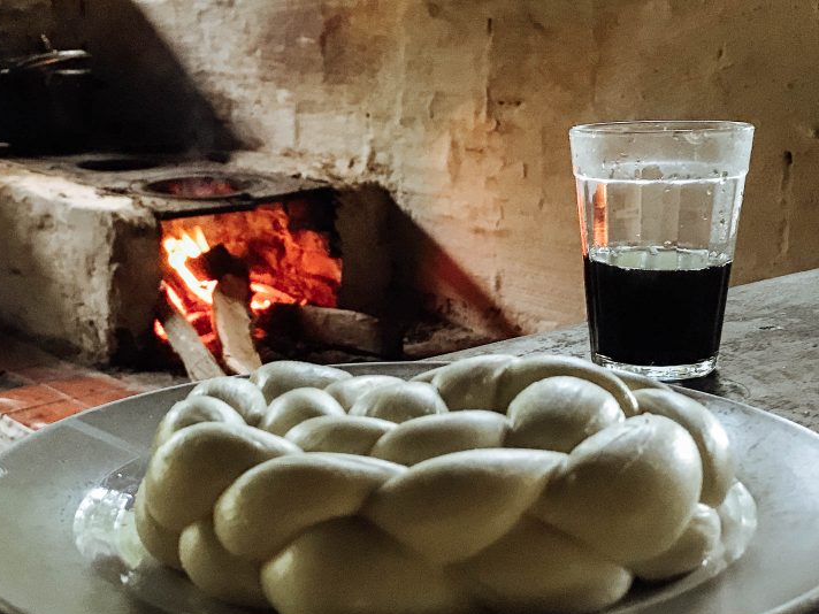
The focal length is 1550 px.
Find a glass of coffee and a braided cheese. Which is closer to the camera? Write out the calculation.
Glass of coffee: pixel (659, 238), depth ~ 57.0 cm
Braided cheese: pixel (438, 493), depth ~ 41.6 cm
Comparison: 41.6 < 57.0
Answer: braided cheese
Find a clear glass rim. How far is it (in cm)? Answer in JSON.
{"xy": [659, 127], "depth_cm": 57.8}
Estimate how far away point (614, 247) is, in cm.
57.3
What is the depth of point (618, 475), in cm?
42.0
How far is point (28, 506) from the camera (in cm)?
45.2
